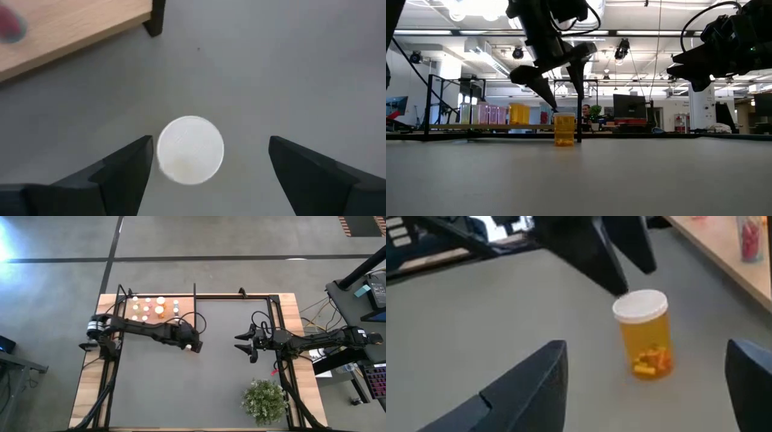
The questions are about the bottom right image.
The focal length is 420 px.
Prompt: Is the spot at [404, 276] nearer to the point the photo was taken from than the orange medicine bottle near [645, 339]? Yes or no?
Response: No

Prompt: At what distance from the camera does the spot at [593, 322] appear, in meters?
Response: Approx. 0.464 m

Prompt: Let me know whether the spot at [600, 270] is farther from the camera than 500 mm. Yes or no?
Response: No

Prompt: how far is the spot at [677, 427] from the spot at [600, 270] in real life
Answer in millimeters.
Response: Approx. 124 mm

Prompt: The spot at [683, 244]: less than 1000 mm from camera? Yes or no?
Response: Yes

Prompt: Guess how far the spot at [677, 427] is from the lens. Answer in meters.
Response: Approx. 0.297 m

